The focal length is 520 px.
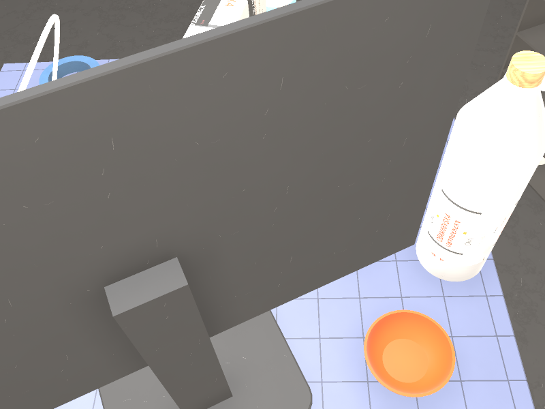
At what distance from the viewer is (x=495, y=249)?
1599 millimetres

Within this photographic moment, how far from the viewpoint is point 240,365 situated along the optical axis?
0.607 meters

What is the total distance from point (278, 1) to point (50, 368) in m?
0.613

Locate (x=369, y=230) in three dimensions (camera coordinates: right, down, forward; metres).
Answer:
(0.091, 0.024, 0.489)

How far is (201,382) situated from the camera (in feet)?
1.695

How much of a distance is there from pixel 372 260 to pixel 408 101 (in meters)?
0.219

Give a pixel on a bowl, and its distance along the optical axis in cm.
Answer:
(409, 353), 61.0 cm

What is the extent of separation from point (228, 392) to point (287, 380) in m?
0.070

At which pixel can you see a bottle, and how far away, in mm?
[484,171], 497 mm

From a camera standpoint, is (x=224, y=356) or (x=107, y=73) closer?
(x=107, y=73)

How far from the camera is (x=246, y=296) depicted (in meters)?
0.481

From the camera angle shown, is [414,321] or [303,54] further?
[414,321]

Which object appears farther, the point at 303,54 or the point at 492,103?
the point at 492,103

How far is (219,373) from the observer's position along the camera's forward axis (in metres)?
0.517

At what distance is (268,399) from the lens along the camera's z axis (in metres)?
0.583

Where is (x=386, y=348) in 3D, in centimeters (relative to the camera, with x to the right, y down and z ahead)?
(13.5, 17.0, 61.5)

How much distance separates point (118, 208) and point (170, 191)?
3.3 centimetres

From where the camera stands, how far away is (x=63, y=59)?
94.1 centimetres

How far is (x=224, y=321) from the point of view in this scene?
0.499 meters
